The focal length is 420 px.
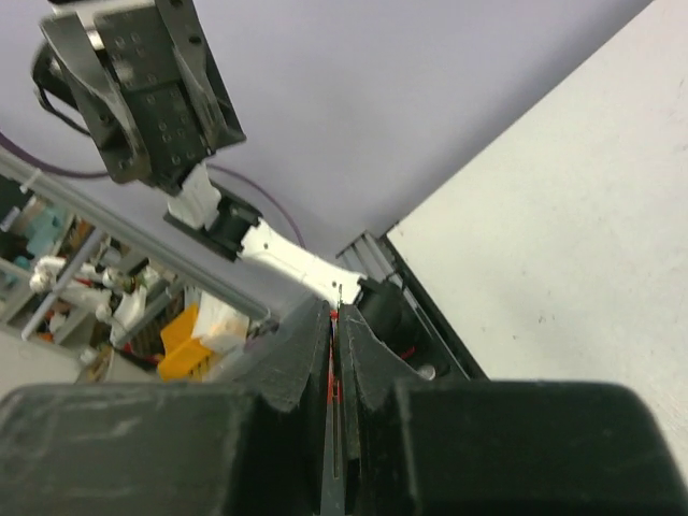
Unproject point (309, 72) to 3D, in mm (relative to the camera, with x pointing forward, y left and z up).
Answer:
(706, 55, 308)

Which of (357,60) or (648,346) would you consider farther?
(357,60)

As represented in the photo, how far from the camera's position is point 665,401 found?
1.481 feet

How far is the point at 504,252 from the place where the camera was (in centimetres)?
68.4

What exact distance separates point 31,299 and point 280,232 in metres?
2.545

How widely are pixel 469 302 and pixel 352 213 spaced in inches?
12.98

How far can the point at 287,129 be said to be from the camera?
0.750m

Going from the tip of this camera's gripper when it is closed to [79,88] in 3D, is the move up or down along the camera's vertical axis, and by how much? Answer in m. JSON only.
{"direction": "up", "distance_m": 0.117}

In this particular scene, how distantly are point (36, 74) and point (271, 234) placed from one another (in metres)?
0.353

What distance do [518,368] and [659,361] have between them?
15.8 cm

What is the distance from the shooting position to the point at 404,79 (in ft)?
2.505

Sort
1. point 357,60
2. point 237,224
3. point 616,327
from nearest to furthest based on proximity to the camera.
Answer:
point 616,327 → point 237,224 → point 357,60

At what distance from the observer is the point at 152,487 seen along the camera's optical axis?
0.029 meters

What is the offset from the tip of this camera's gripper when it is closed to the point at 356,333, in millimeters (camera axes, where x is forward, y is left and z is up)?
(-40, -7, -1)

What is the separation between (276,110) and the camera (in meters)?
0.724

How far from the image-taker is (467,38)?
75.5 cm

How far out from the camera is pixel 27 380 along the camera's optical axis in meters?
2.470

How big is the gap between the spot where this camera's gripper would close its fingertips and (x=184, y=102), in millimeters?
198

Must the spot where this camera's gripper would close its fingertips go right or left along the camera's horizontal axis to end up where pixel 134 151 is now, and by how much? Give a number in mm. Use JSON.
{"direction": "left", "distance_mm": 108}

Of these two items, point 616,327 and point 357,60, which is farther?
point 357,60

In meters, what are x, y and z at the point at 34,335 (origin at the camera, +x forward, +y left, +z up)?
(2.677, 1.963, -0.507)

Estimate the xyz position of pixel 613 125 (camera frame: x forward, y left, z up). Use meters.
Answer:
(0.679, -0.441, 0.213)

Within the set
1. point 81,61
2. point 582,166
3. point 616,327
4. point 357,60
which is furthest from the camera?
point 357,60

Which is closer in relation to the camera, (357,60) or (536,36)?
(357,60)

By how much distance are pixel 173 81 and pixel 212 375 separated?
867 millimetres

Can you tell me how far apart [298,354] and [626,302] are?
57.0 centimetres

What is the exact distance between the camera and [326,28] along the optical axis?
2.214ft
